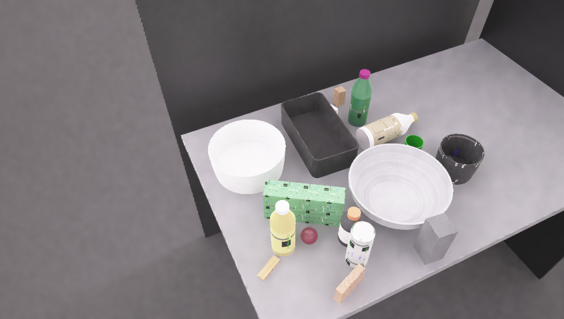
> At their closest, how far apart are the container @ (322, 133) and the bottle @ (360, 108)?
0.057 metres
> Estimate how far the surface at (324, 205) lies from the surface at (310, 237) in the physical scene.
0.086 metres
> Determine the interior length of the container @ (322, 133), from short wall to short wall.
0.250 metres
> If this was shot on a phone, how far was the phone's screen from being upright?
49°
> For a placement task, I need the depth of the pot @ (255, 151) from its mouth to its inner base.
0.084 metres
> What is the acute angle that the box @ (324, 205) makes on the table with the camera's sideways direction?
8°
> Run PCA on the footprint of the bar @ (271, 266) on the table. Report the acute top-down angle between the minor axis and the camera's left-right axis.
37°
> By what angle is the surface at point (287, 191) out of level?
0°
